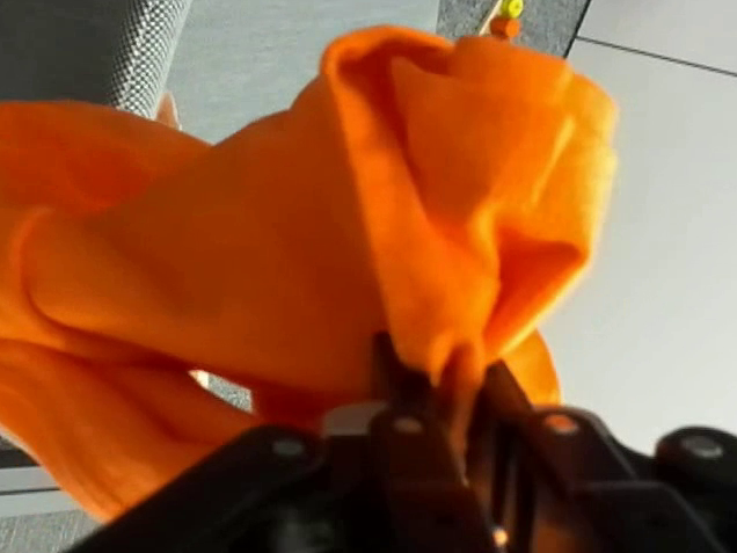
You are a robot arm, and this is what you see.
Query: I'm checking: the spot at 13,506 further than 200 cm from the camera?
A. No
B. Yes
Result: A. No
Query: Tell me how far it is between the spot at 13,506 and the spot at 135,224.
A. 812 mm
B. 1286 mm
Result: B. 1286 mm
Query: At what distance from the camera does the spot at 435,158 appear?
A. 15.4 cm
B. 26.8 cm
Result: A. 15.4 cm
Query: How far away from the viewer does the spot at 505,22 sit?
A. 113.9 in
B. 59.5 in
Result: B. 59.5 in
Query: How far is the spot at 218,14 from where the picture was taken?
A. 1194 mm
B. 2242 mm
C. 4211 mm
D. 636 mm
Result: D. 636 mm
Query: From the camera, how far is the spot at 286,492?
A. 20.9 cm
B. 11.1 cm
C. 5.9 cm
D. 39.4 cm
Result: B. 11.1 cm
